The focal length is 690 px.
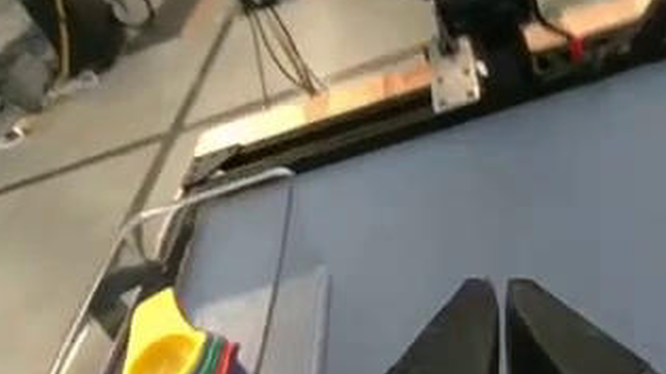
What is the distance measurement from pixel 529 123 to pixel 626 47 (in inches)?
5.00

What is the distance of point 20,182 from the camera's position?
11.754ft

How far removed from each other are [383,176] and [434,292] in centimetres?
18.7

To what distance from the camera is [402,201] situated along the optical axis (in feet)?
2.094

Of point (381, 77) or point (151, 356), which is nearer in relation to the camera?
point (151, 356)

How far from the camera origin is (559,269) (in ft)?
1.600

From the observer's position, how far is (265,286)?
0.618 metres

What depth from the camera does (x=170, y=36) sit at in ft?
15.192

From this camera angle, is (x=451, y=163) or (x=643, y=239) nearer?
(x=643, y=239)

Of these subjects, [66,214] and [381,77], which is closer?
[381,77]

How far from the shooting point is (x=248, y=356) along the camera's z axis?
552 mm

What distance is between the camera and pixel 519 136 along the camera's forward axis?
0.647m

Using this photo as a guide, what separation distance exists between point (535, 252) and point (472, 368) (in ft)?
1.527

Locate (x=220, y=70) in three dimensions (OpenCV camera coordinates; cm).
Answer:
(-57.9, -62.2, 380.0)

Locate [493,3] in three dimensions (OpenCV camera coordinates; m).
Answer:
(0.154, -0.175, 0.637)

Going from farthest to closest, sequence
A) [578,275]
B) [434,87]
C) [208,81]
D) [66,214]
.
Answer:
1. [208,81]
2. [66,214]
3. [434,87]
4. [578,275]

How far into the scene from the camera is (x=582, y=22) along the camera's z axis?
73.5cm

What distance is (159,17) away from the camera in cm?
510.6

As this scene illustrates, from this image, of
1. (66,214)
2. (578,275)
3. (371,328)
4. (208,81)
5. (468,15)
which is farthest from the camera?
(208,81)

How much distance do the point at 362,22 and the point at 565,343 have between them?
3.602m

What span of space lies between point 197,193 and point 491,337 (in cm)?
72.4

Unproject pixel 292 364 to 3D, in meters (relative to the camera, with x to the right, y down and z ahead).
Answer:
(-0.028, 0.133, 0.524)

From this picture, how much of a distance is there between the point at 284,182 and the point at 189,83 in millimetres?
3172
